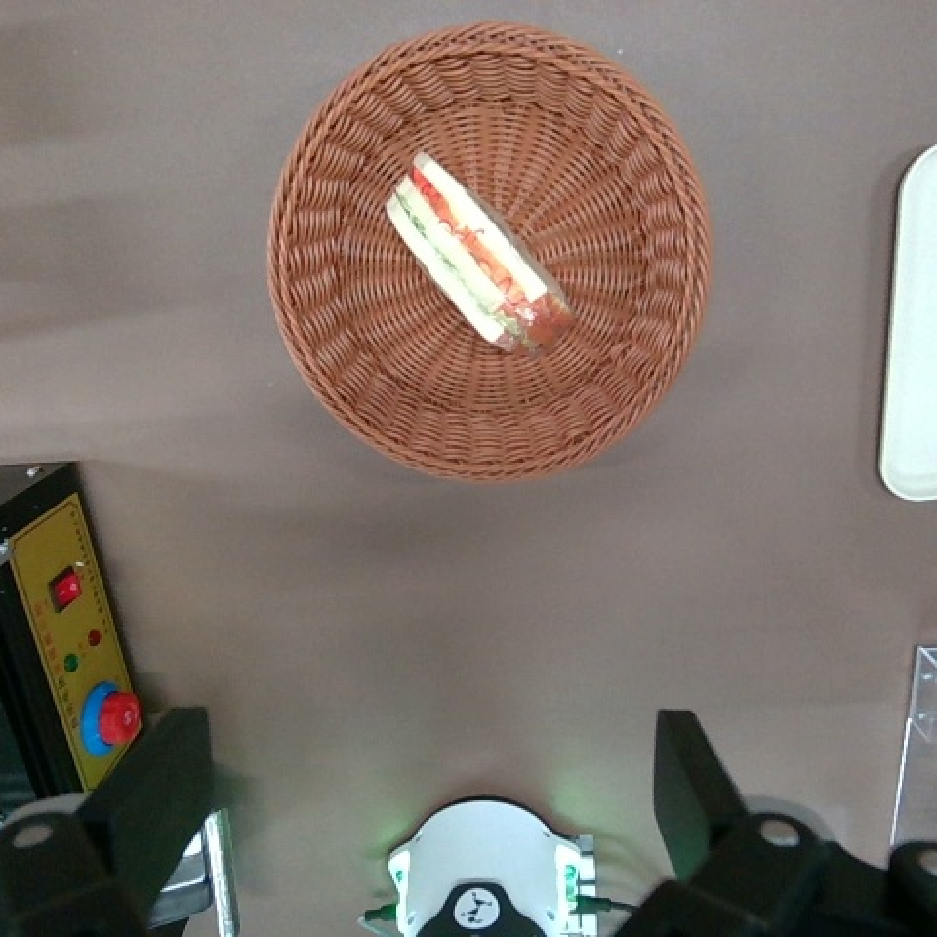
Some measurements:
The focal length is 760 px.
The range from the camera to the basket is 19.8 inches.
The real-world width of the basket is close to 11.3 inches.
